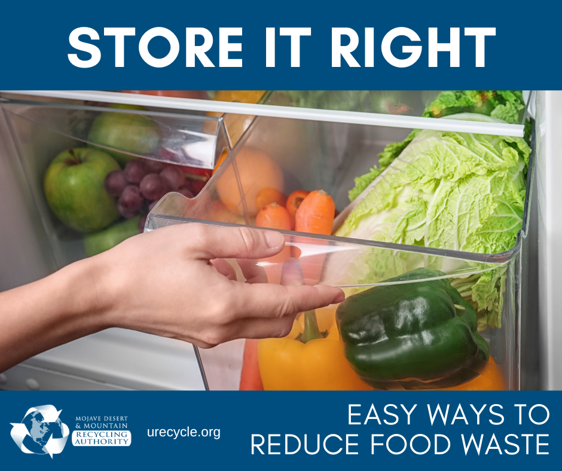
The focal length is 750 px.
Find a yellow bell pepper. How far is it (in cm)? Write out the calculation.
Position in the image: (308, 357)
Edges: (257, 357), (346, 359)
Span in pixels = √((346 − 257)² + (359 − 357)²) = 89 px
True span ≈ 6.2 cm
Depth = focal length × true span ÷ span in pixels = 750 × 6.2 ÷ 89 = 52.2 cm
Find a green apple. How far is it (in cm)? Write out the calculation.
Position in the image: (81, 189)
Edges: (72, 149), (91, 231)
Span in pixels = √((91 − 72)² + (231 − 149)²) = 84 px
True span ≈ 7.9 cm
Depth = focal length × true span ÷ span in pixels = 750 × 7.9 ÷ 84 = 70.5 cm
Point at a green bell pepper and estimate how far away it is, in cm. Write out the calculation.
Position in the image: (412, 334)
Edges: (337, 321), (486, 345)
Span in pixels = √((486 − 337)² + (345 − 321)²) = 151 px
True span ≈ 10.1 cm
Depth = focal length × true span ÷ span in pixels = 750 × 10.1 ÷ 151 = 50.2 cm
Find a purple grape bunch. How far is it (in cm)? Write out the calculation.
Position in the image: (144, 186)
Edges: (107, 192), (184, 176)
Span in pixels = √((184 − 107)² + (192 − 176)²) = 79 px
True span ≈ 7.2 cm
Depth = focal length × true span ÷ span in pixels = 750 × 7.2 ÷ 79 = 68.4 cm
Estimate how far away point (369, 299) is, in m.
0.50
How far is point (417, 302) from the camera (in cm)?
49.5
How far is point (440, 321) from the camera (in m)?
0.49
